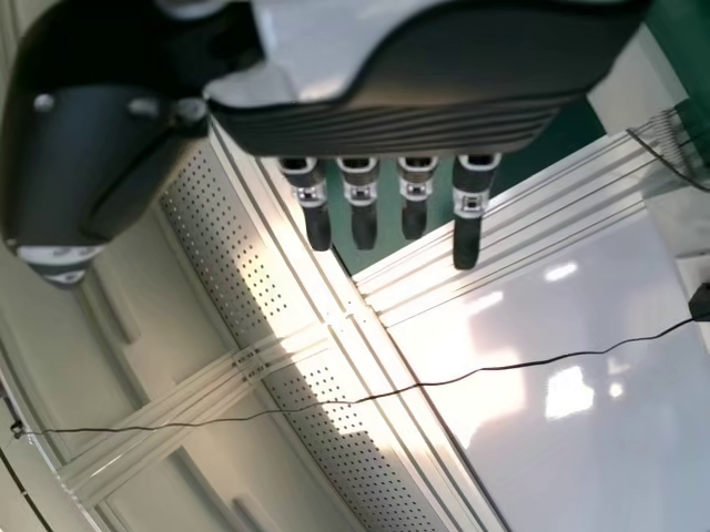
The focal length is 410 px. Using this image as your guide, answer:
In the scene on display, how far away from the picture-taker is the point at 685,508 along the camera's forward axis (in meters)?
0.545

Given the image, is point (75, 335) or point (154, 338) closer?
point (75, 335)

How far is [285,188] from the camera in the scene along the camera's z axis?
67.3 centimetres

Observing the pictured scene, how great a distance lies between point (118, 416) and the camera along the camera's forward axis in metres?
0.588

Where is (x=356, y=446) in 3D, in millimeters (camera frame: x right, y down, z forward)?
(-60, 379, 794)

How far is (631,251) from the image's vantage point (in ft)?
1.653

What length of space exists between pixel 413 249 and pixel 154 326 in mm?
509

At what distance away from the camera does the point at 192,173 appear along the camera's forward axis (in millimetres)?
765

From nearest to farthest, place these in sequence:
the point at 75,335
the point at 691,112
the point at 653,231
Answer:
the point at 691,112, the point at 653,231, the point at 75,335

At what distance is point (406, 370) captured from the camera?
27.51 inches

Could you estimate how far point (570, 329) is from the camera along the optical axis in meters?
0.572

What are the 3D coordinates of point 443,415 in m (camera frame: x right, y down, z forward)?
(0.102, 0.277, 0.707)

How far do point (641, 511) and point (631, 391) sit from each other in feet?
0.915

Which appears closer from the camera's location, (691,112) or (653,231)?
(691,112)

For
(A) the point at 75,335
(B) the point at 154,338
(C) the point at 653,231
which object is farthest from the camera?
(B) the point at 154,338

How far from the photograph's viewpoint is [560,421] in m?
0.615

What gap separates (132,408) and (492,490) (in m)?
0.677

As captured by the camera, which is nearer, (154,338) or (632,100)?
(632,100)

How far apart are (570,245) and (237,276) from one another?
60.6 centimetres

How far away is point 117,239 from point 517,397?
0.794 m

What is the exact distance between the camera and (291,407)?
84.4cm

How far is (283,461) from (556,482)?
0.552m

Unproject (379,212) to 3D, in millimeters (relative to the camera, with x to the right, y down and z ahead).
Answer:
(-10, -76, 648)
